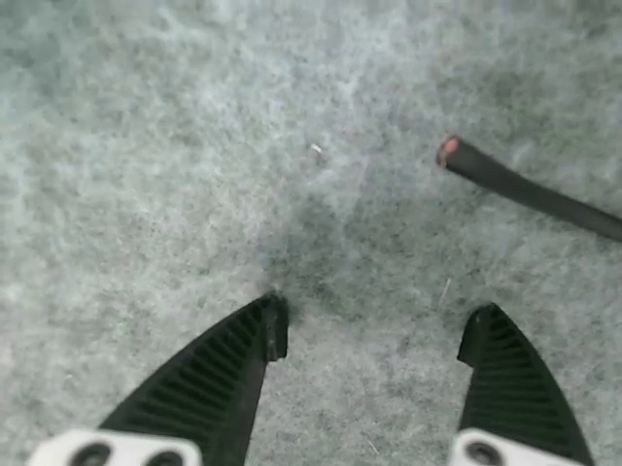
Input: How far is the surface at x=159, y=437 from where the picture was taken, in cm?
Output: roughly 7.6cm
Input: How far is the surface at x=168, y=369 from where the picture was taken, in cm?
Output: roughly 9.0cm
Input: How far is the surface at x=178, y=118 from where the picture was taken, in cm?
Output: roughly 10.2cm
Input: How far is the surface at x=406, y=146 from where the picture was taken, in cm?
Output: roughly 10.5cm
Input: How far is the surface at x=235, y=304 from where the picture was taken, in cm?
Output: roughly 11.8cm
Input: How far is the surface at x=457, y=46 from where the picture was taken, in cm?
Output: roughly 9.8cm
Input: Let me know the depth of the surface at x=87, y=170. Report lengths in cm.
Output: roughly 10.5cm
